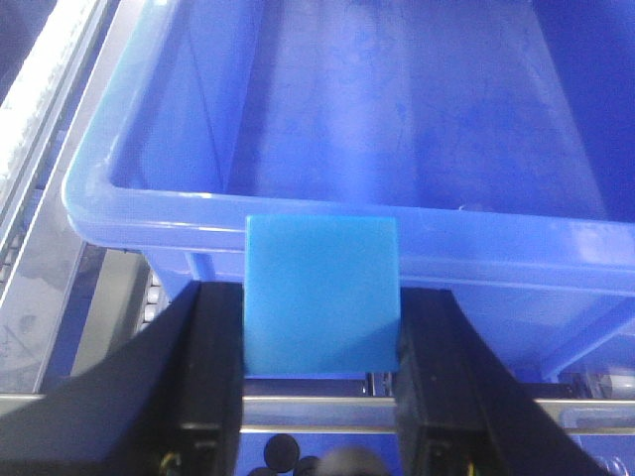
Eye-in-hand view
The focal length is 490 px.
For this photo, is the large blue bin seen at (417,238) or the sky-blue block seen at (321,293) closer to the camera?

The sky-blue block

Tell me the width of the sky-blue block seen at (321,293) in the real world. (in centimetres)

3.3 centimetres

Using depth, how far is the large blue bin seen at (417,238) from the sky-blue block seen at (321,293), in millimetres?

82 millimetres

